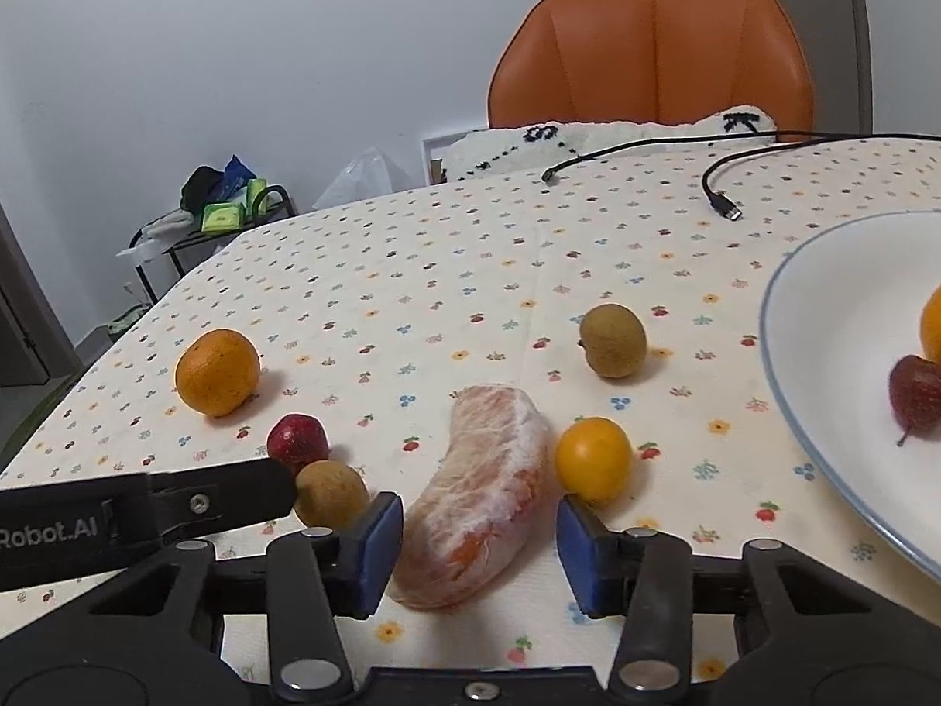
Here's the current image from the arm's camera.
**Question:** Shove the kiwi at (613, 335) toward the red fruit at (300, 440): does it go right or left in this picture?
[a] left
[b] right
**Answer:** a

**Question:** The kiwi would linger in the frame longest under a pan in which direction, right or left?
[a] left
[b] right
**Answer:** b

